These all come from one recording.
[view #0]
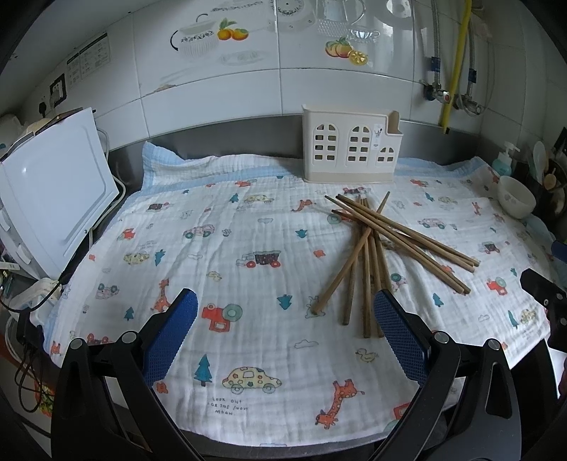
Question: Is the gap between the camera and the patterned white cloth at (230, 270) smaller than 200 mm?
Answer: No.

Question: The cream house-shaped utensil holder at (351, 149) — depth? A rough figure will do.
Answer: About 362 mm.

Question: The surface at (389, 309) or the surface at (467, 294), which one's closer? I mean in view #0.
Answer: The surface at (389, 309).

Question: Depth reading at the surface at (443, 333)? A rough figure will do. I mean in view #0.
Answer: About 64 mm.

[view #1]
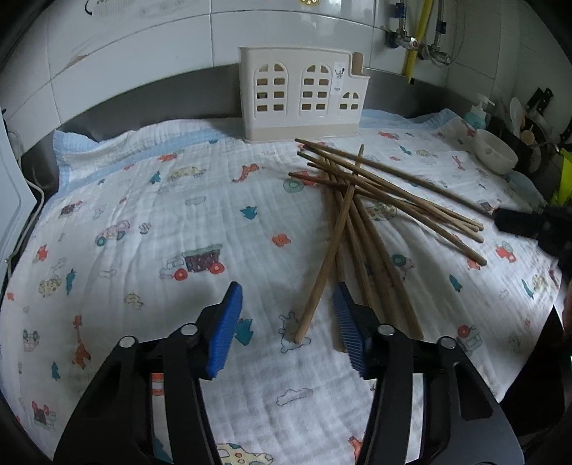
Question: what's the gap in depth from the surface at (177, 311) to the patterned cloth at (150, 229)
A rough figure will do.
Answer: About 50 mm.

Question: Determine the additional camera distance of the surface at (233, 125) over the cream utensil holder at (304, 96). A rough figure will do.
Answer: About 71 mm.

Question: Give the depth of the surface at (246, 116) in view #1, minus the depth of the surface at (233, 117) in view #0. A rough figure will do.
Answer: -163 mm.

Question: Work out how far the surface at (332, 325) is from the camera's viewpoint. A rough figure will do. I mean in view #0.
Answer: About 198 mm.

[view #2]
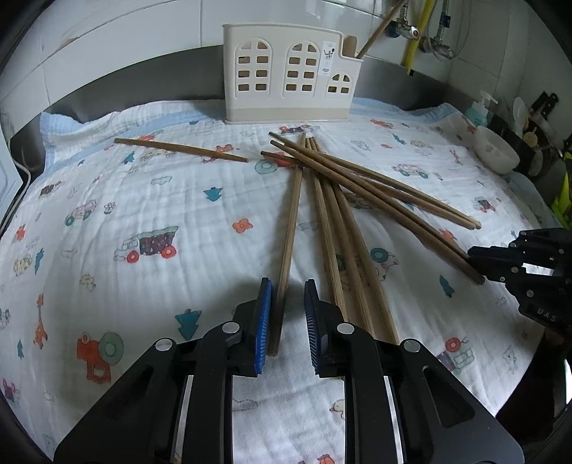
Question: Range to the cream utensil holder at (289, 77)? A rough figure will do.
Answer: About 231 mm.

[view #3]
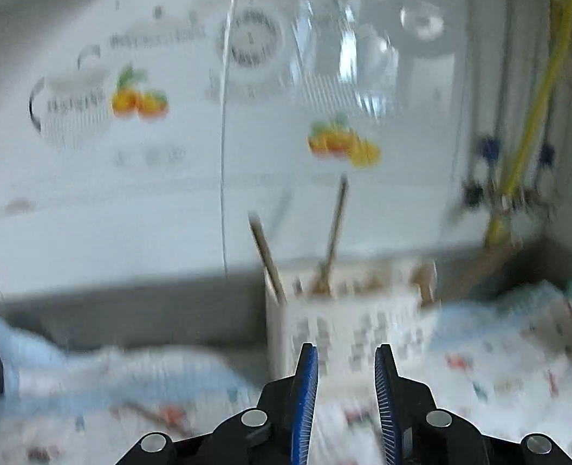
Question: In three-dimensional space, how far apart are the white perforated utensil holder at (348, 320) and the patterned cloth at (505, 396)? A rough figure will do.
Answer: About 250 mm.

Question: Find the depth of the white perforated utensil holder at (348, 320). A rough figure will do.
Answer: About 304 mm.

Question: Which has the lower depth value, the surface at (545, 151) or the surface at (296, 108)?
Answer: The surface at (296, 108).

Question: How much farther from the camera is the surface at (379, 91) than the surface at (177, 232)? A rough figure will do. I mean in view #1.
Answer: About 211 mm.

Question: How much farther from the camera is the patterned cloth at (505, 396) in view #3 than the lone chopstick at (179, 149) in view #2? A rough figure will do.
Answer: 103 mm.

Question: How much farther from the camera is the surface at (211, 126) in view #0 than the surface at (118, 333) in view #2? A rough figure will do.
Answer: 328 mm.

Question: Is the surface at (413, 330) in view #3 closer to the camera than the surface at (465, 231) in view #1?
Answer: No.

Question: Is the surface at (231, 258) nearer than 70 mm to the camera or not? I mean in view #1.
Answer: No.

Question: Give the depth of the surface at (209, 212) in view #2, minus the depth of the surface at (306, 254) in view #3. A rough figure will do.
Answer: -272 mm.

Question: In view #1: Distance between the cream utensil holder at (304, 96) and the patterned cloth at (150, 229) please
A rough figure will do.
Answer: About 251 mm.

